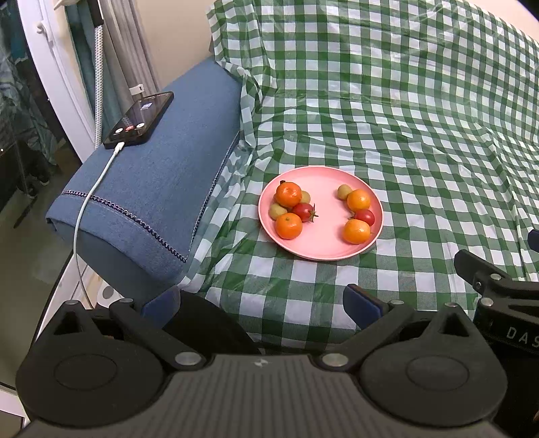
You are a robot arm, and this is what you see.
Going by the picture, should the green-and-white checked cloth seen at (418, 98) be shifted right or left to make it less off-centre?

left

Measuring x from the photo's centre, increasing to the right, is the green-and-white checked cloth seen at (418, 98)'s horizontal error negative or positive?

positive

